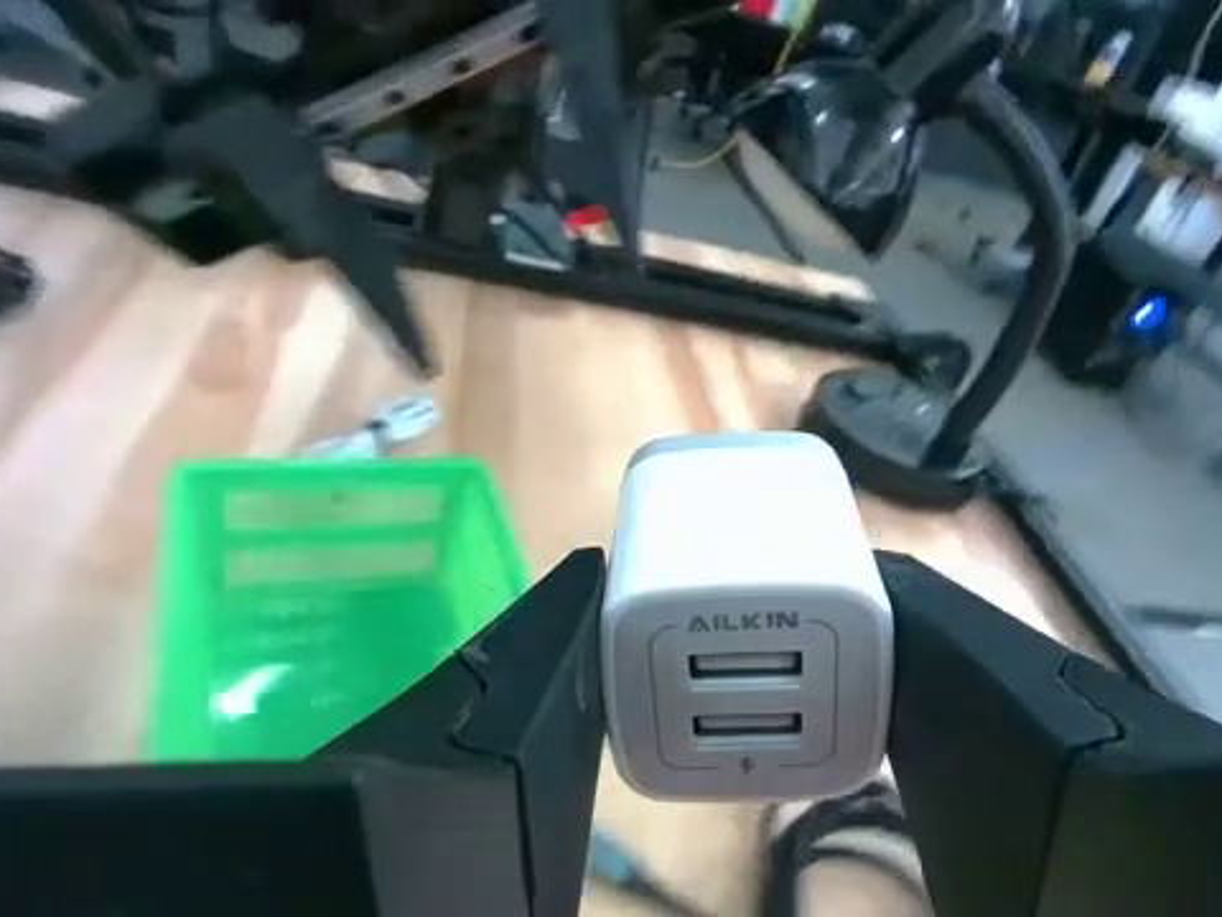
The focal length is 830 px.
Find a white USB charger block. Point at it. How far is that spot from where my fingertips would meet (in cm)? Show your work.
Where the fingertips would meet: at (753, 593), depth ~ 10.9 cm
White USB charger block: at (749, 615), depth ~ 8.6 cm
Forward = object depth - fingertip depth = 8.6 - 10.9 = -2.3 cm
Right of the fingertips ~ -0.3 cm
Down from the fingertips ~ -0.2 cm
Straight-line distance = sqrt(forward**2 + right**2 + down**2) = sqrt((-2.3)**2 + (-0.3)**2 + (-0.2)**2) = 2.3 cm
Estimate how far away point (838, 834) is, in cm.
30.9
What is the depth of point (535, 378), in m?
0.514
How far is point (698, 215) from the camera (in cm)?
318.9
